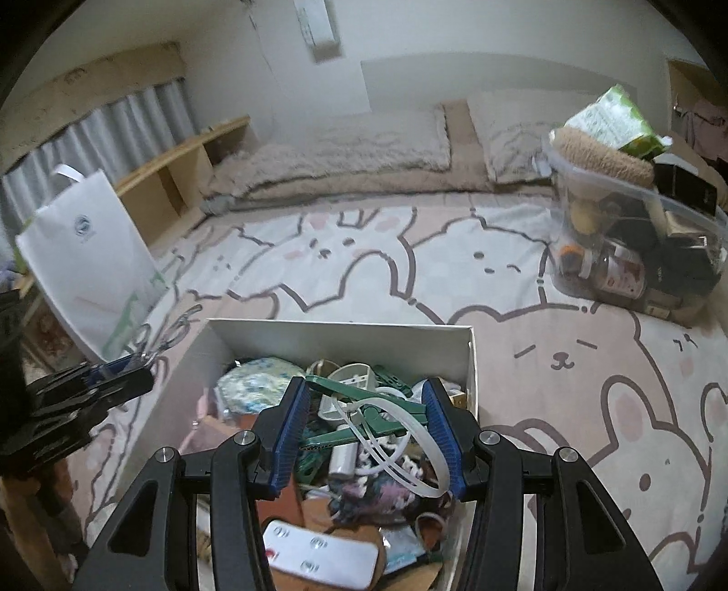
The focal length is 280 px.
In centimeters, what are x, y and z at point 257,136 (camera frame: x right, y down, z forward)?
(-51.3, -83.1, 105.8)

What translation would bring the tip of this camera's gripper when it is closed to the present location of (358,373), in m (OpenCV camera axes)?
(-0.009, 0.021, 0.132)

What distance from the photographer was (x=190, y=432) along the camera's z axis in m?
0.265

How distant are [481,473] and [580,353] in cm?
33.6

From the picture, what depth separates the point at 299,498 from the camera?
0.183 meters

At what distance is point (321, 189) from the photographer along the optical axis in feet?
2.383

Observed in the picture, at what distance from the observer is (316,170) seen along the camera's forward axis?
28.07 inches

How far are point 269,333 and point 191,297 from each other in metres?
0.388

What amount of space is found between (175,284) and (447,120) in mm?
961

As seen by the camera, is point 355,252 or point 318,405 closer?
point 318,405

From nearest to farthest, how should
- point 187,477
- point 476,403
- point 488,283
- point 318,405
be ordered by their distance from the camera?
1. point 187,477
2. point 476,403
3. point 318,405
4. point 488,283

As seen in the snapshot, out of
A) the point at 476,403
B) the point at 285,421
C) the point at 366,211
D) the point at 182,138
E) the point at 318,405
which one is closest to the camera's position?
the point at 285,421

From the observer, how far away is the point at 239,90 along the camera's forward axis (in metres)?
0.873

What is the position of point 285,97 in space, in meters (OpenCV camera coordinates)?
(-0.345, -0.918, 0.902)

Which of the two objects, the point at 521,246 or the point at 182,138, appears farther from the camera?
the point at 182,138

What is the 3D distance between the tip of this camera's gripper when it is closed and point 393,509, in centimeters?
11.0

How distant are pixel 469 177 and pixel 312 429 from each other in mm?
672

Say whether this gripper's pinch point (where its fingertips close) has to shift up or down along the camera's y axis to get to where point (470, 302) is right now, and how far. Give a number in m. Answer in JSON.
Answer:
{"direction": "up", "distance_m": 0.052}

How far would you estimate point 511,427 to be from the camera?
0.254m

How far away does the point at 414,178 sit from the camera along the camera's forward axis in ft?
2.155

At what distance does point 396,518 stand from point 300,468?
90mm

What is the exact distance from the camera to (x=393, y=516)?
0.168 m

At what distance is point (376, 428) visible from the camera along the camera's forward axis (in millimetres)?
106

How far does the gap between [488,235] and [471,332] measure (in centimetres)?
34.8

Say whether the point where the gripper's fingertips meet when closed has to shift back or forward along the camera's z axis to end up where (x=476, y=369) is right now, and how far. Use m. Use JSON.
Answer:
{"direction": "forward", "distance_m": 0.062}

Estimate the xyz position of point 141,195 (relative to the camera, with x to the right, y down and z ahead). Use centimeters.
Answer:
(-89.9, -47.0, 77.6)

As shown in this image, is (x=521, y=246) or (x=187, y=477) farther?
(x=521, y=246)
